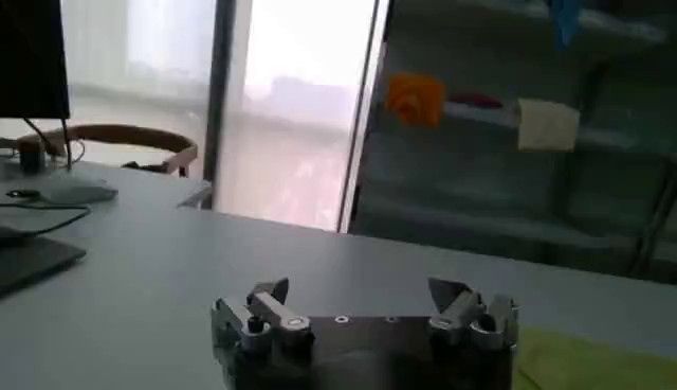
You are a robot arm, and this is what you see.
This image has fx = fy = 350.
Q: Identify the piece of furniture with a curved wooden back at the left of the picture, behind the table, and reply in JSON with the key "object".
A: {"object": "chair"}
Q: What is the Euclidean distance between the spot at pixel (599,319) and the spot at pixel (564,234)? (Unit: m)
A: ~0.84 metres
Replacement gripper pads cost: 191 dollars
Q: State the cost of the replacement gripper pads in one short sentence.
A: The replacement gripper pads cost 191 dollars.
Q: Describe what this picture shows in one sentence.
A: A robot gripper hovers over a grey table in a dim room, with a bright window, a wooden chair and shelves holding a few cloth-like items behind it.
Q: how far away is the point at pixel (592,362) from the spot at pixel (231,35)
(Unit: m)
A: ~1.78 metres
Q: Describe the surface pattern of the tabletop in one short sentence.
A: The tabletop is plain grey with no visible pattern.
